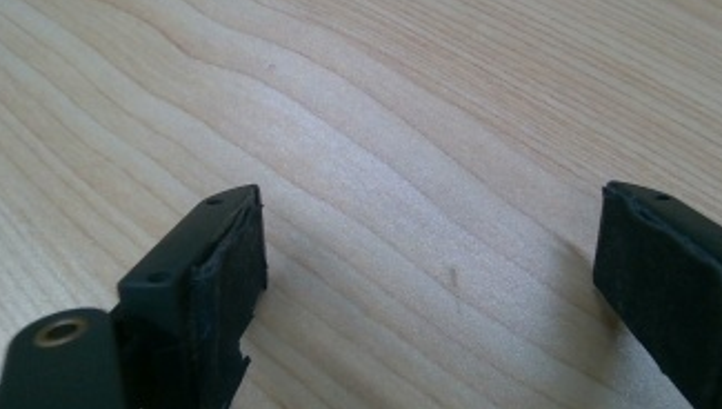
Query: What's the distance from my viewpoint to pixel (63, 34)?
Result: 143 mm from the camera.
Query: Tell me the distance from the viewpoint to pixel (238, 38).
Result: It's about 139 mm away.
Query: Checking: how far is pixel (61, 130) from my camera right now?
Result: Its depth is about 127 mm.
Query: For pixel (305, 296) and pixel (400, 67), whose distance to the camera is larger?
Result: Pixel (400, 67) is the farther one.
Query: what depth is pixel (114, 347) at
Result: Its depth is about 55 mm.
